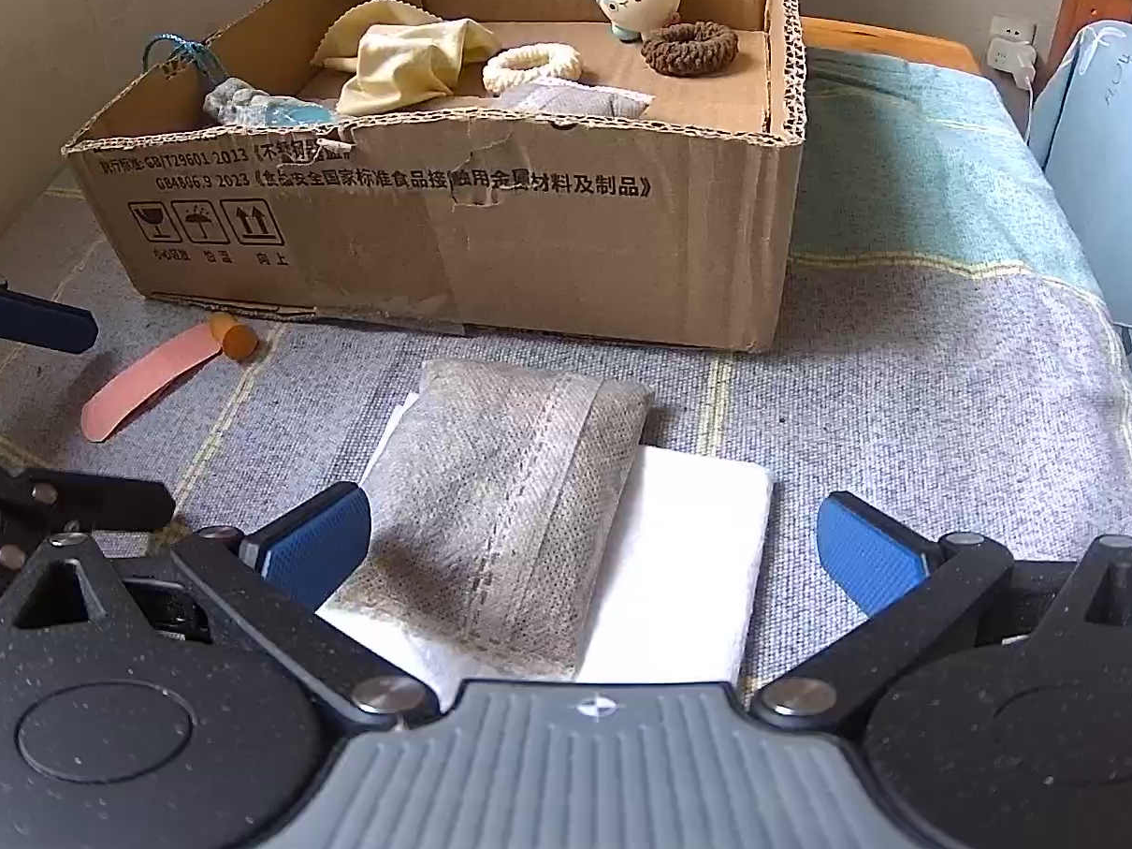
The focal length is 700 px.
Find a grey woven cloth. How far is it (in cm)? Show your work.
Location: (497, 481)
Endpoints: (369, 474), (607, 538)
Size in pixels = √((607 − 369)² + (538 − 474)²) = 246 px
True size ≈ 6.1 cm
Distance = focal length × true size / size in pixels = 700 × 6.1 / 246 = 17.4 cm
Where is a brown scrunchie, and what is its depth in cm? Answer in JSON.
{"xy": [684, 50], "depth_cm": 30.8}
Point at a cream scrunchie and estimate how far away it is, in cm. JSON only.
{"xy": [523, 63], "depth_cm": 31.8}
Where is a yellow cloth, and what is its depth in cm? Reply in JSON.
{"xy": [403, 54], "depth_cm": 28.5}
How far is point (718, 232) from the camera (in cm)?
17.5
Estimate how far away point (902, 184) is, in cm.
27.2
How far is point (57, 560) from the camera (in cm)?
6.9
